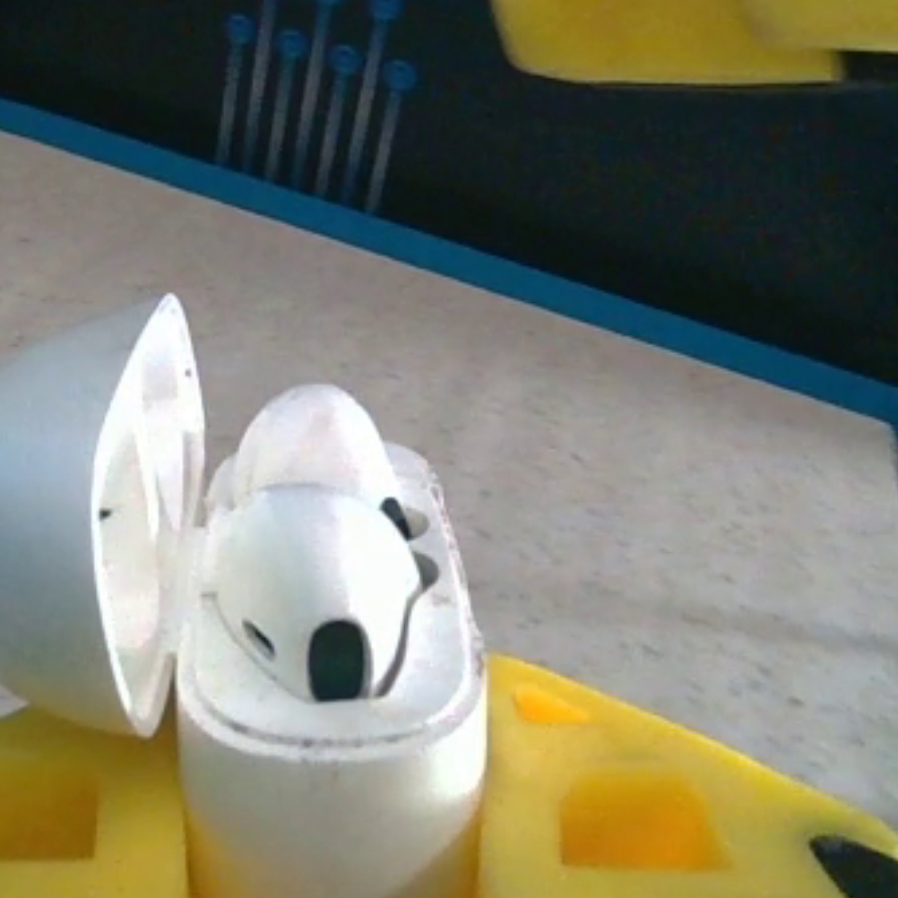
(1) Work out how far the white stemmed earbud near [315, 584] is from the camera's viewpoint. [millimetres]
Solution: About 63 mm
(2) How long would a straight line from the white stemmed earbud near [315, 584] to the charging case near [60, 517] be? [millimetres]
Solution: About 16 mm
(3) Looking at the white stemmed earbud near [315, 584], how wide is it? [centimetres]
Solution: About 1.3 cm
